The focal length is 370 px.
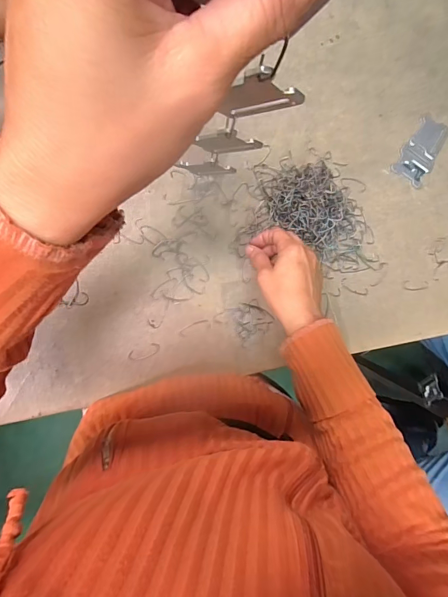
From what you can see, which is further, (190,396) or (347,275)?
(347,275)

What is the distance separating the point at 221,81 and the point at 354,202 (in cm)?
42.4

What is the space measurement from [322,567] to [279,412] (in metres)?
0.215

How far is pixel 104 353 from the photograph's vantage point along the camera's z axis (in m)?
0.463

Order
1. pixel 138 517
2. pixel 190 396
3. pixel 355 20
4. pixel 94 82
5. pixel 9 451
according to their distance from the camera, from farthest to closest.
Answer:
pixel 9 451, pixel 355 20, pixel 190 396, pixel 138 517, pixel 94 82

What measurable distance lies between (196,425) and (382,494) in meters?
0.158

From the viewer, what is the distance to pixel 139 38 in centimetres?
8.9

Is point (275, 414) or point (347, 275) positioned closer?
point (275, 414)

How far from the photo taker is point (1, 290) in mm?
135

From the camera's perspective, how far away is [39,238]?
0.121m

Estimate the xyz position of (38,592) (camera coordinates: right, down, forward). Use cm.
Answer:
(-6.9, 10.9, 15.1)

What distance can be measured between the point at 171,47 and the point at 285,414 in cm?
37.0

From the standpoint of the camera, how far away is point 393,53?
1.516ft

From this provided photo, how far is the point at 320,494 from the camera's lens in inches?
11.49

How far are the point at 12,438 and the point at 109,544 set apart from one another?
1.421m

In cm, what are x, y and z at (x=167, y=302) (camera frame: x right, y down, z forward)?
(-6.9, 0.4, 46.5)

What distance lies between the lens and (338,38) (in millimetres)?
455

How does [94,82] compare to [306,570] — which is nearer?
[94,82]

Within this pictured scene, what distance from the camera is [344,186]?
1.573 ft

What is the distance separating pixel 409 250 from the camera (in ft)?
1.632

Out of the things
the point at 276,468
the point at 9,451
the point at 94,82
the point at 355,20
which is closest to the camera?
the point at 94,82

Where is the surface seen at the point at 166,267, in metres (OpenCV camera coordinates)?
(-0.070, -0.039, 0.461)

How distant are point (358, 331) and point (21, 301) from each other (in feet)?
1.443
